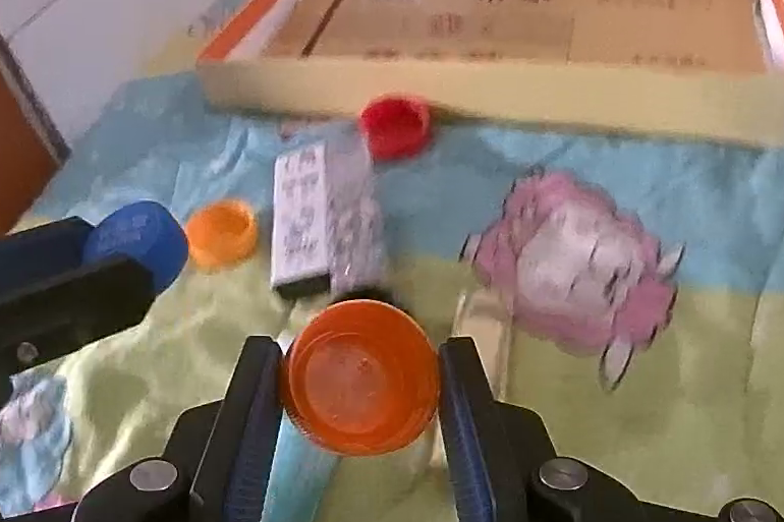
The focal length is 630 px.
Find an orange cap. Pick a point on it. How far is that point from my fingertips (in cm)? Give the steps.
Where the fingertips would meet: pixel (369, 364), depth ≈ 12.9 cm
Orange cap: pixel (359, 390), depth ≈ 10.9 cm
Ahead = object depth − fingertip depth = 10.9 − 12.9 = -2.0 cm
Right of the fingertips ≈ -0.2 cm
Down from the fingertips ≈ -0.1 cm
Straight-line distance = √(ahead² + right² + down²) = √((-2.0)² + (-0.2)² + (-0.1)²) = 2.0 cm
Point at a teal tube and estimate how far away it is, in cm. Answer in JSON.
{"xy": [289, 498], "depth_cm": 16.6}
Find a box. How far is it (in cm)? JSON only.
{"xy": [528, 4], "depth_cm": 33.4}
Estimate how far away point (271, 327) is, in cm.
22.6
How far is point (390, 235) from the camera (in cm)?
24.3
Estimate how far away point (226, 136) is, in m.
0.32
